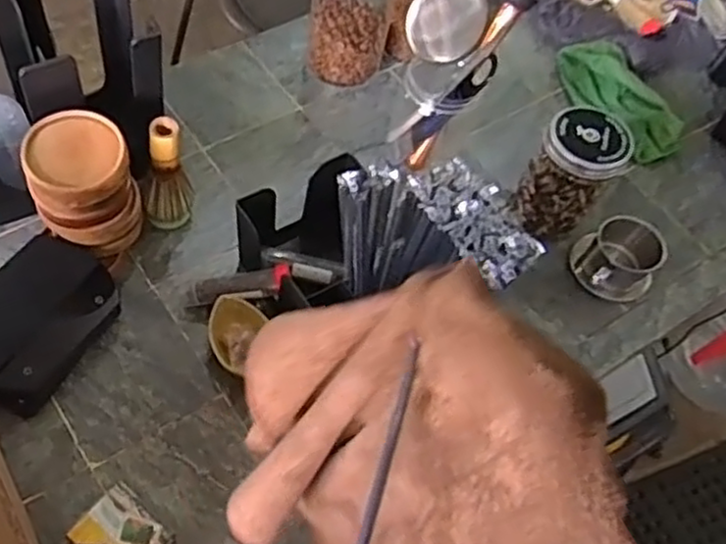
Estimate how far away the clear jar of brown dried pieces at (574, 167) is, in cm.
79.7
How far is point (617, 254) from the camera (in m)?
0.766
